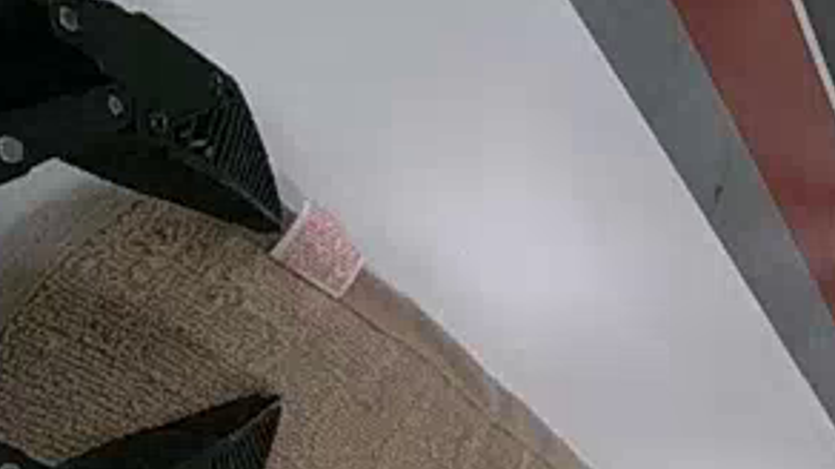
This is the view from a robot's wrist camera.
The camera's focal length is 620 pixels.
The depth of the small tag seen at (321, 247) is 0.202 meters.
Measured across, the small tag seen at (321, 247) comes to 0.026 meters.
